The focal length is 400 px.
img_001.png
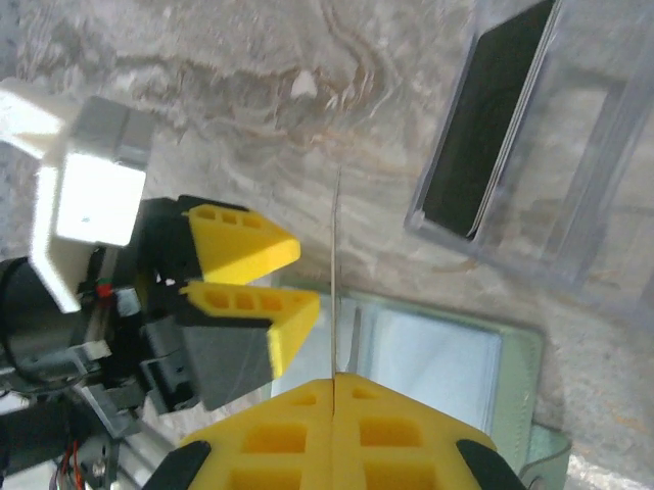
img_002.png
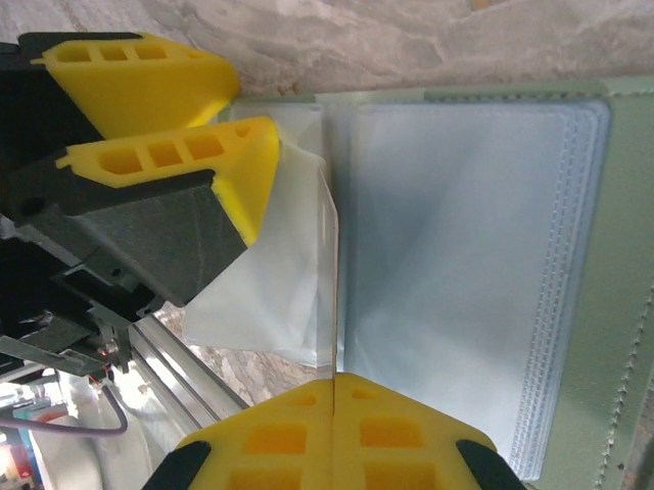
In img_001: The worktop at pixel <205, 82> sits 31.1 centimetres from the camera.
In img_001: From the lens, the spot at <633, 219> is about 15.7 centimetres away.
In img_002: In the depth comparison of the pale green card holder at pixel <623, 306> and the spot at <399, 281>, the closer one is the pale green card holder at pixel <623, 306>.
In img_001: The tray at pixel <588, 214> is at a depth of 16.6 centimetres.
